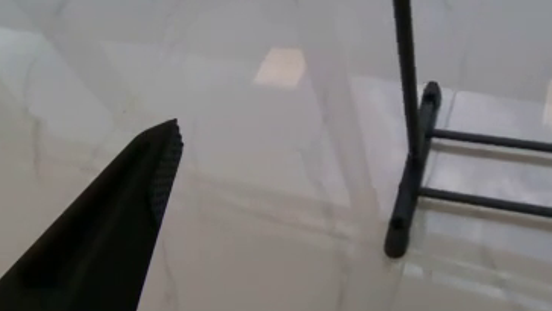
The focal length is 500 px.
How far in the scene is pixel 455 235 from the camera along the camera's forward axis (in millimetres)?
875

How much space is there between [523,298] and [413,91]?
391 millimetres

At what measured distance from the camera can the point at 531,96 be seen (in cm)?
99.6

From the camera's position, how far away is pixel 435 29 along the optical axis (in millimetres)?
1173

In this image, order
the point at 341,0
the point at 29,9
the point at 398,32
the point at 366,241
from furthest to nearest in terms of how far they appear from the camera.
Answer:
1. the point at 29,9
2. the point at 341,0
3. the point at 366,241
4. the point at 398,32

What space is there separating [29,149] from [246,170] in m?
0.59

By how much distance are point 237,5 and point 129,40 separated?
32.1 cm

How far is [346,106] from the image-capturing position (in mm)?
1112

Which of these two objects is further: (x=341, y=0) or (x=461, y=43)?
(x=341, y=0)

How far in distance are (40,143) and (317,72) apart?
714 millimetres

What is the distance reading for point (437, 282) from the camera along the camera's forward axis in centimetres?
83.8

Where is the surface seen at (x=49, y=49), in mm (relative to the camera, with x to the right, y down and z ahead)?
(-661, -313, 1515)

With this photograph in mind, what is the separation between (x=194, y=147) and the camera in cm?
114.5

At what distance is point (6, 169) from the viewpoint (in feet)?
4.15

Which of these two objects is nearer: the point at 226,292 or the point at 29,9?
the point at 226,292

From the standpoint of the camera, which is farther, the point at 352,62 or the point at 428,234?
the point at 352,62

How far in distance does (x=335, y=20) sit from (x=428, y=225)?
629 mm

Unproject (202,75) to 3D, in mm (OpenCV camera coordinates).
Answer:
(-185, -206, 1288)

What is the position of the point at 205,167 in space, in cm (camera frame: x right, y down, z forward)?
(-15.3, 2.7, 111.6)

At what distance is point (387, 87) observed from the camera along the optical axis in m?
1.11

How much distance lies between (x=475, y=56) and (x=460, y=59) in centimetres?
3.6

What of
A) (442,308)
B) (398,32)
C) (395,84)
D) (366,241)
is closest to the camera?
(398,32)

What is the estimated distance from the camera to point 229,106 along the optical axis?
1.20 m
